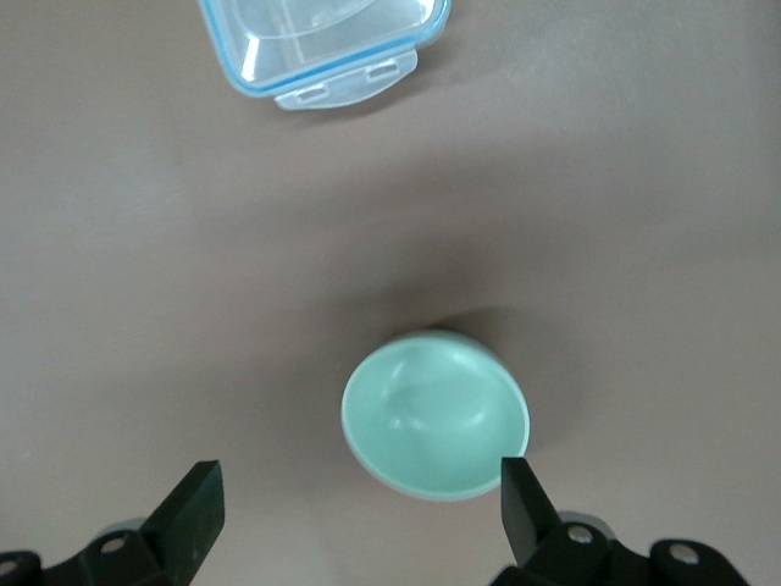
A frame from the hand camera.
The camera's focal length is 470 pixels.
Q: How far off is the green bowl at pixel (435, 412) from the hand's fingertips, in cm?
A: Close to 23.0 centimetres.
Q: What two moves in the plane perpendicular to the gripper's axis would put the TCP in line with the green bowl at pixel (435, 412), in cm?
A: It's 4.7 centimetres right and 6.2 centimetres down.
